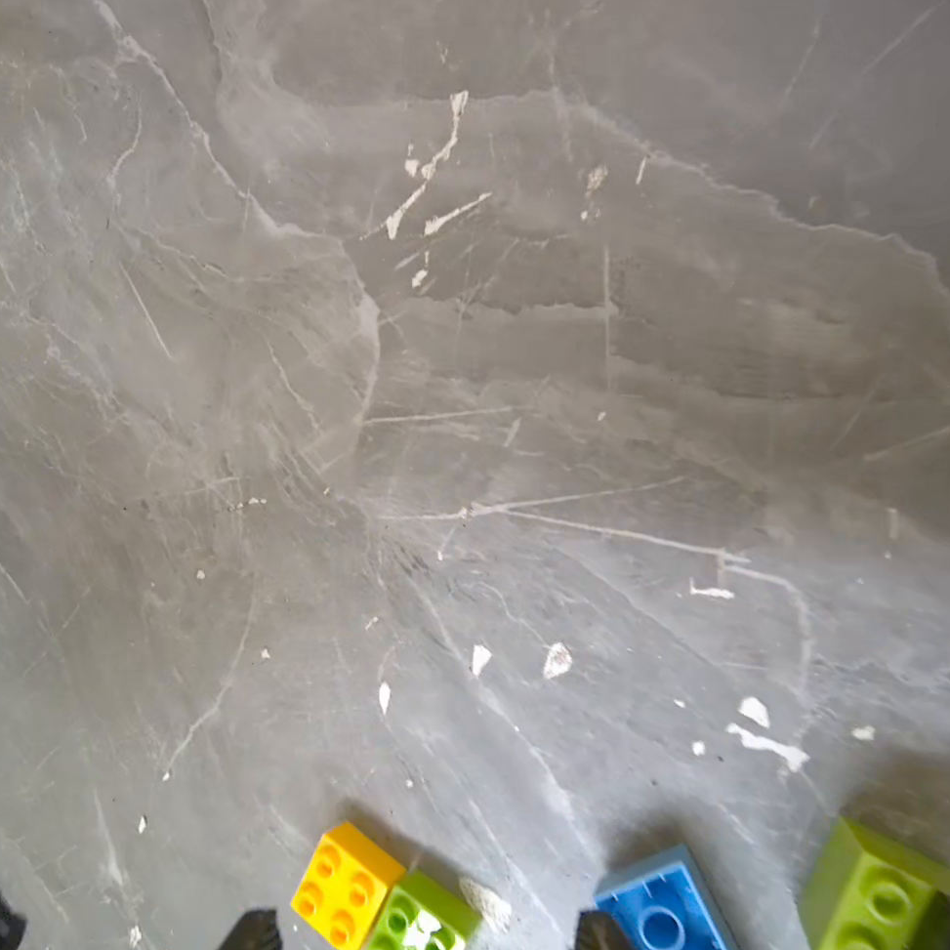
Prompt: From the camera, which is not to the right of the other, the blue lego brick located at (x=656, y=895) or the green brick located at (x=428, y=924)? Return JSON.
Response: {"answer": "the green brick"}

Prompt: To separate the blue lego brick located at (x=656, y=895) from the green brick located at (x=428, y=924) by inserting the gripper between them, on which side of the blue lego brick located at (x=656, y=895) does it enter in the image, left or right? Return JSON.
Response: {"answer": "left"}

